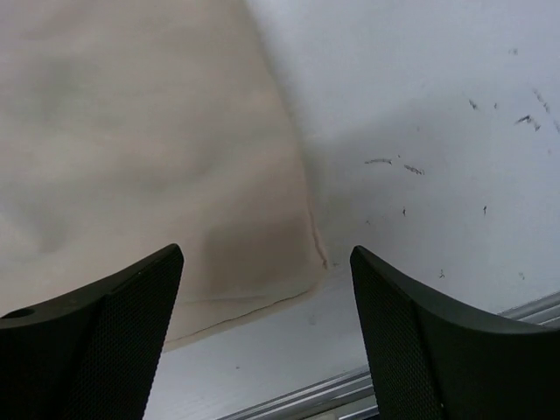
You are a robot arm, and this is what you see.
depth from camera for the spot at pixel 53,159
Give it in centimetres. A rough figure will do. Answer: 19 cm
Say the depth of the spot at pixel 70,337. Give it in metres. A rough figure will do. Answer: 0.07 m
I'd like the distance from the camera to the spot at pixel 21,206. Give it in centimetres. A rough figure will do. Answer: 20 cm
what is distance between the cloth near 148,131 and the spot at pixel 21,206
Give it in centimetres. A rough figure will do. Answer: 9 cm
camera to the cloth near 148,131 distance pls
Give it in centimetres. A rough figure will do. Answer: 19 cm
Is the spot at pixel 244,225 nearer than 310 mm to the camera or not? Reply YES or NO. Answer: YES
